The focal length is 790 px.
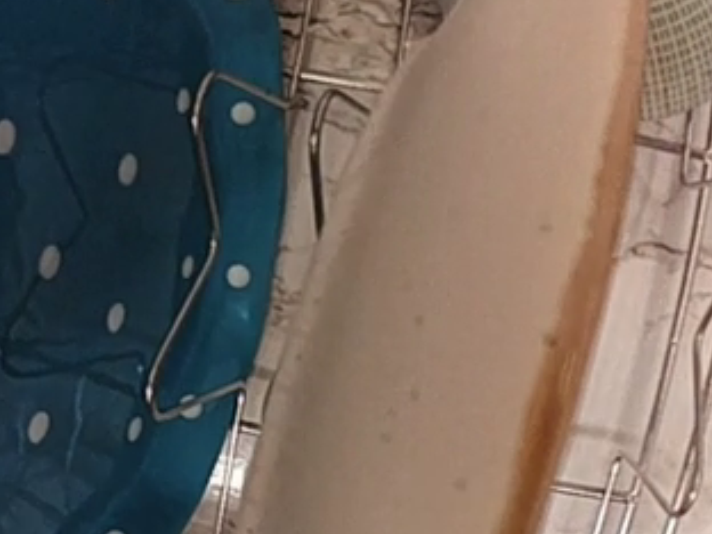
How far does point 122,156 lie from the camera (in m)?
0.175

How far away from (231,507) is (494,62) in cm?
22.3

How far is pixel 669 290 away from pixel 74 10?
204mm

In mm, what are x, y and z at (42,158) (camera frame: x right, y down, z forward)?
(-62, -22, 148)

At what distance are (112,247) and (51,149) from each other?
3.5cm

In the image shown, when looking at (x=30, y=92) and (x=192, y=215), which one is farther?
(x=192, y=215)

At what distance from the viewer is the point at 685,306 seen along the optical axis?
25.5cm

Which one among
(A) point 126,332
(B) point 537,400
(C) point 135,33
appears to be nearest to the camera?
(B) point 537,400

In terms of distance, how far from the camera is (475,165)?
66mm

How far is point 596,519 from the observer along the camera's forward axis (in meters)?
0.259

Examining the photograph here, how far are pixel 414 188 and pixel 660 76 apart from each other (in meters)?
0.139

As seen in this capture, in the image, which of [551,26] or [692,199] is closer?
[551,26]

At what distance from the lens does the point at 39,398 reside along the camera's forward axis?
160 millimetres

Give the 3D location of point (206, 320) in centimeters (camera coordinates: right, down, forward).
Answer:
(-4.3, 1.6, 22.6)

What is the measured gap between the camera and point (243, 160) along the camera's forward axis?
0.225 meters

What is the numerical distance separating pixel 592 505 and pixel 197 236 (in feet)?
0.536

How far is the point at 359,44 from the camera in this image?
0.252 meters

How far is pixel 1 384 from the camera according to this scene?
0.487 feet

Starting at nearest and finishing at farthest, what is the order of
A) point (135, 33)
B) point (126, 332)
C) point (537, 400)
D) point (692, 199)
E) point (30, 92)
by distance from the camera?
1. point (537, 400)
2. point (30, 92)
3. point (135, 33)
4. point (126, 332)
5. point (692, 199)

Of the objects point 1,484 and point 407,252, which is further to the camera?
point 1,484

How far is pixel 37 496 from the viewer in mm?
163

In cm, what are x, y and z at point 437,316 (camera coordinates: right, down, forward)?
(0.7, 0.4, 6.4)
